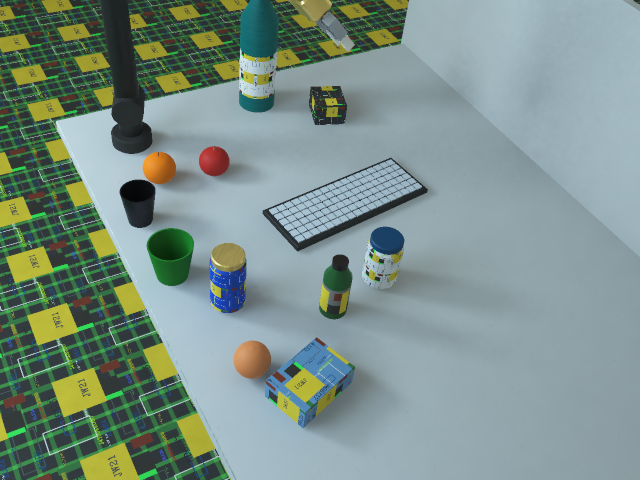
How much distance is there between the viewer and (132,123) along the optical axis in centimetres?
164.5

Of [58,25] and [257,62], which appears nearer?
[257,62]

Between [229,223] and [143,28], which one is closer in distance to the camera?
[229,223]

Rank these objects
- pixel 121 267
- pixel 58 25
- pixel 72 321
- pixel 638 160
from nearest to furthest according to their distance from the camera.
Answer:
pixel 638 160 < pixel 72 321 < pixel 121 267 < pixel 58 25

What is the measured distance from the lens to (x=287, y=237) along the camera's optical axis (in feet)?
5.05

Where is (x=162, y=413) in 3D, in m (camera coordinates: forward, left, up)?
(2.293, 0.481, -0.530)

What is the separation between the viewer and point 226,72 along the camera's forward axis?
11.915 ft

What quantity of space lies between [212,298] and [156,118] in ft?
1.99

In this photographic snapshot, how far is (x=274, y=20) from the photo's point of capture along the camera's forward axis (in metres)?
1.70

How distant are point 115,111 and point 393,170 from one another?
2.061 feet

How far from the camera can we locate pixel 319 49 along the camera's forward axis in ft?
12.66

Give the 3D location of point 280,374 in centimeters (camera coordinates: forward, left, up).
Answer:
(125.7, 6.6, -22.5)

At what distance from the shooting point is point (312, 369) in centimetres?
127.0

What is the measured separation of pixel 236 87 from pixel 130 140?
0.36m

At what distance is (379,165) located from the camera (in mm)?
1729

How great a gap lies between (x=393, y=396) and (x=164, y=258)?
0.52m

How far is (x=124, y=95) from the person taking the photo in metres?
1.60
